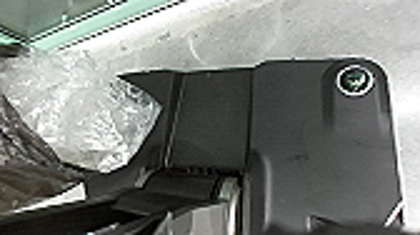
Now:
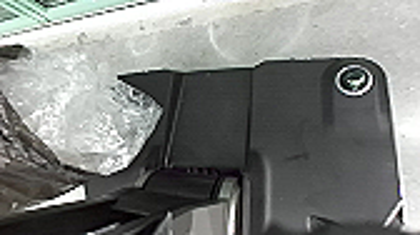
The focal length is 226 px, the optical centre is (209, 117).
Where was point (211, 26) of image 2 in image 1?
[189, 36]
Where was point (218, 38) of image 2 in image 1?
[199, 46]
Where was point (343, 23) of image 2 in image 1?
[314, 15]
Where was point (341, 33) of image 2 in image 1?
[313, 24]
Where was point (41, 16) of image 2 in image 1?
hidden
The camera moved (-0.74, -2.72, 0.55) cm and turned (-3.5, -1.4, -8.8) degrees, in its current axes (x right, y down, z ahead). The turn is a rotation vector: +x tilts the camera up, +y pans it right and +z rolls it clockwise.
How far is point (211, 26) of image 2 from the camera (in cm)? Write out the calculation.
Match in image 1: (189, 36)
Lens distortion: small
Without the rotation = (189, 36) rotated by (3.5, 1.4, 8.8) degrees = (208, 18)
Shift in y = 18 - 26 = -8 px, too small to triangulate
Estimated depth: about 81.1 cm
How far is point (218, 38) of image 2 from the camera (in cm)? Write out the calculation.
Match in image 1: (199, 46)
Lens distortion: small
Without the rotation = (199, 46) rotated by (3.5, 1.4, 8.8) degrees = (217, 30)
Shift in y = 30 - 38 = -8 px, too small to triangulate
Estimated depth: about 79.4 cm
